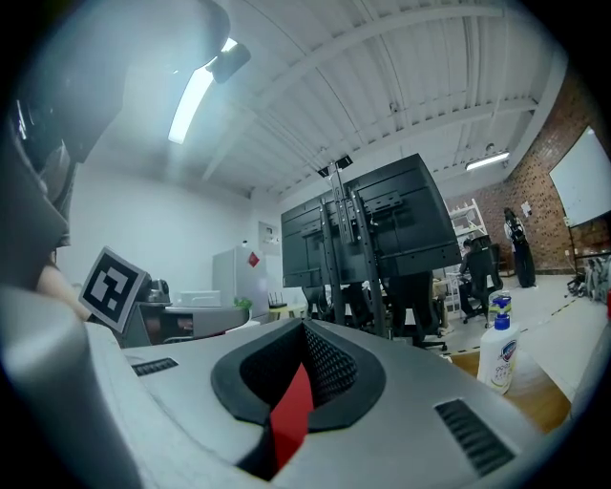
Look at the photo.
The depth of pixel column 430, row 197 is 25.4 inches.
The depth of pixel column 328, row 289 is 108.6 inches.
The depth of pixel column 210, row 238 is 78.6 inches.
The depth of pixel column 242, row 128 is 55.3 inches.
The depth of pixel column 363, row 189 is 35.6 inches.
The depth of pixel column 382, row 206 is 28.6 inches.
